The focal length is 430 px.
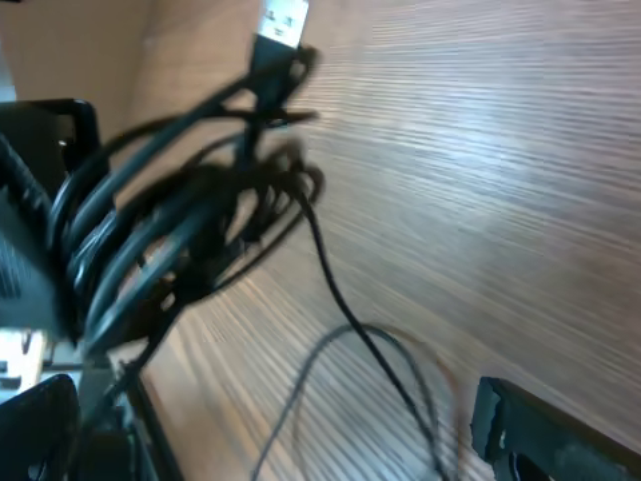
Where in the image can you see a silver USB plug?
(286,20)

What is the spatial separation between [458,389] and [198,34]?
0.545 m

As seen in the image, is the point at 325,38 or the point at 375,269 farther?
the point at 325,38

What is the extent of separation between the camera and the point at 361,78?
301mm

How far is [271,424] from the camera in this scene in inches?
12.47

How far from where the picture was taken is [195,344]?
16.97 inches

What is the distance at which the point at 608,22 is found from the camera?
0.188 m

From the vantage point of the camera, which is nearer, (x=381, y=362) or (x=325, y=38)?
(x=381, y=362)

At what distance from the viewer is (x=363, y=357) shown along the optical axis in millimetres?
259

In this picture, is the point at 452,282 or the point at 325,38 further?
the point at 325,38

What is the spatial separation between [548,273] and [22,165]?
19.7 centimetres

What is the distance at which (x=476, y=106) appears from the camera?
229 millimetres

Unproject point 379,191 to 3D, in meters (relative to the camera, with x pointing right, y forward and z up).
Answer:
(0.036, 0.271, 0.030)

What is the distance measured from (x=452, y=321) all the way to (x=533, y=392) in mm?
47

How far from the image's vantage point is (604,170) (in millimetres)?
181

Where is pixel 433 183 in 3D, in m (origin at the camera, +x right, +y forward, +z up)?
(0.061, 0.242, 0.031)

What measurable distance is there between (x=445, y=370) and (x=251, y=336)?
18.1 centimetres

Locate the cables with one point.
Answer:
(180, 213)

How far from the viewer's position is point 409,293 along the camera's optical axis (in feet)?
0.796
